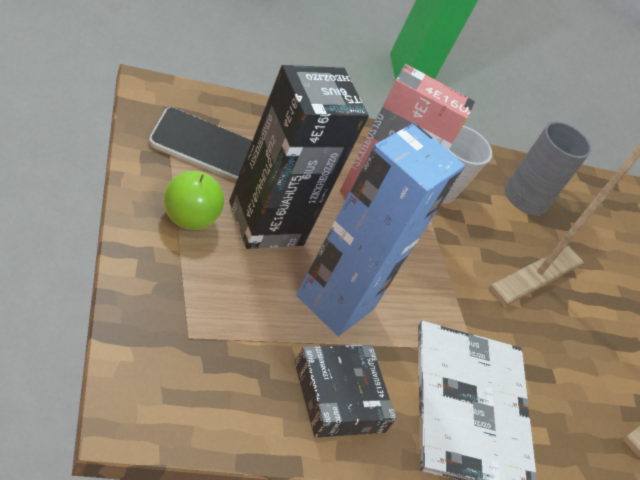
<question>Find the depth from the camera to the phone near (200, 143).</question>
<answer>106.5 cm</answer>
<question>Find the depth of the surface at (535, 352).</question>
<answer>104.0 cm</answer>
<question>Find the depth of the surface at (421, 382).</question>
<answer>94.4 cm</answer>
